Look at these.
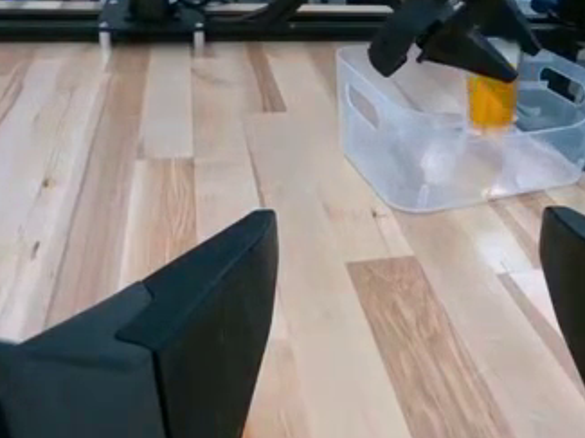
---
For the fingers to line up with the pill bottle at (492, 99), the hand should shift 9 centimeters to the right.
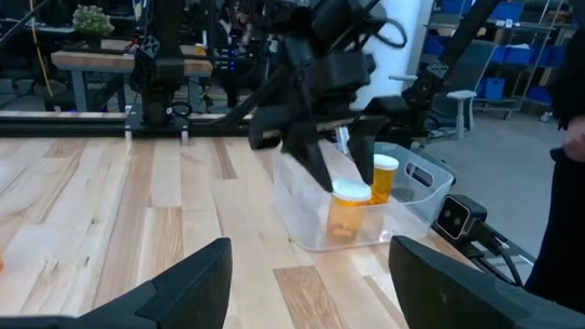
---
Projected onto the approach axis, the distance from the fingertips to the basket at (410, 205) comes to 28 centimeters.
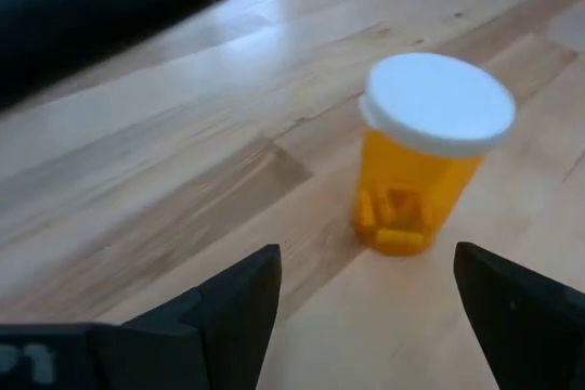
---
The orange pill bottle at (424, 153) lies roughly 4 centimeters from the fingertips.
